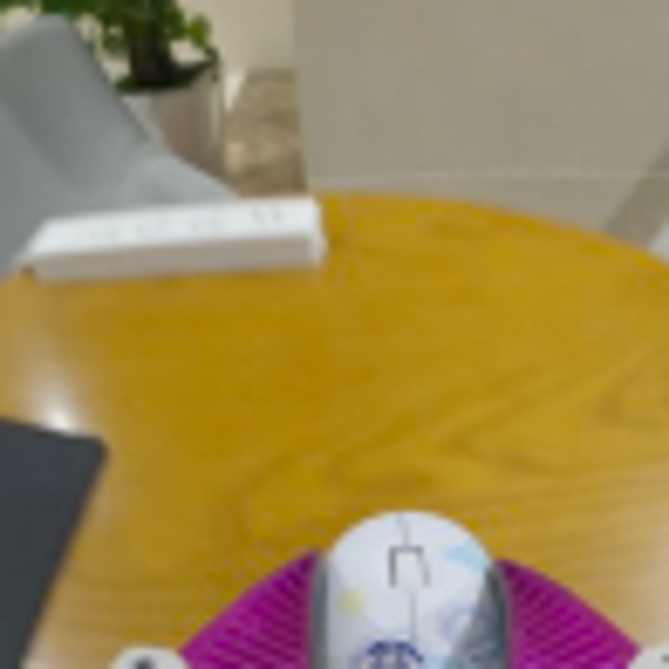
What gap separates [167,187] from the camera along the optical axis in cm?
84.6

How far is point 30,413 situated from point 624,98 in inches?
36.02

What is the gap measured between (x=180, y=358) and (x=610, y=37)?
78.8 centimetres

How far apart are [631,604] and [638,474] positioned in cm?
7.6

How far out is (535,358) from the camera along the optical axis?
1.133 feet

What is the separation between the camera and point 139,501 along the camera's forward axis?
0.293 meters

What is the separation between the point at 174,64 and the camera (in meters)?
1.596

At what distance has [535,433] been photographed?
30.4 centimetres

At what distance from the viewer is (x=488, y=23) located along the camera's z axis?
753 mm

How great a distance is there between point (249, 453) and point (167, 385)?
0.078 m

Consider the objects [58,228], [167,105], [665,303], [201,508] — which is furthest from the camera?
[167,105]

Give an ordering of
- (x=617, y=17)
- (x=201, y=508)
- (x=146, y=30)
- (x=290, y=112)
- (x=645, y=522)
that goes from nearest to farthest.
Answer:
(x=645, y=522) → (x=201, y=508) → (x=617, y=17) → (x=146, y=30) → (x=290, y=112)

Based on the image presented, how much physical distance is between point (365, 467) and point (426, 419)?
0.149 feet

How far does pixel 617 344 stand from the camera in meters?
0.347

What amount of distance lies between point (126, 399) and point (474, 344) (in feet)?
0.709

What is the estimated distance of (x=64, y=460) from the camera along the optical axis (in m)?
0.313

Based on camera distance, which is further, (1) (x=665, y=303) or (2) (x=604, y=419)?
(1) (x=665, y=303)

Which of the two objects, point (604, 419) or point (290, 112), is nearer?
point (604, 419)

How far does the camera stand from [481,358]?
0.350 m

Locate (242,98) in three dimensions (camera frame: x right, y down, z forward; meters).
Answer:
(-0.550, -1.323, 3.182)

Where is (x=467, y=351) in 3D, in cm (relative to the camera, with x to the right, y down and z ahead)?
(8.0, 1.0, 35.6)

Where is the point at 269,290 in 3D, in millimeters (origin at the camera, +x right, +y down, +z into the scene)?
(-46, -31, 416)

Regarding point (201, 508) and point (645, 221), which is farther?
point (645, 221)
